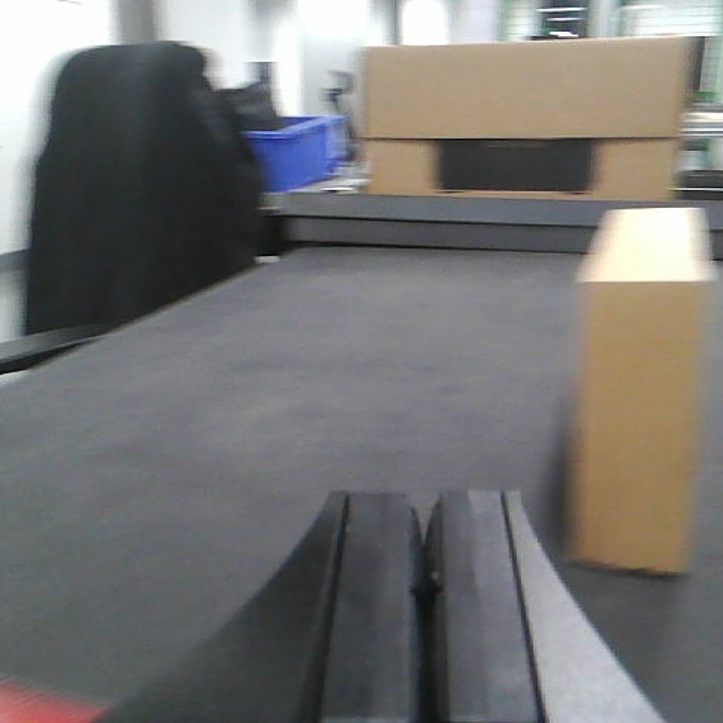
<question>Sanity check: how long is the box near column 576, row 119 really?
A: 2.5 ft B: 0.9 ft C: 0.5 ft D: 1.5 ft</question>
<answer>D</answer>
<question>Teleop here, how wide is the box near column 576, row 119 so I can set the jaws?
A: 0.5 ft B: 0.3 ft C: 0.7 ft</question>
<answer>C</answer>
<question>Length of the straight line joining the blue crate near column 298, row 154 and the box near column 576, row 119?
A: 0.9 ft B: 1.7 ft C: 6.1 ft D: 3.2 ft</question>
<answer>D</answer>
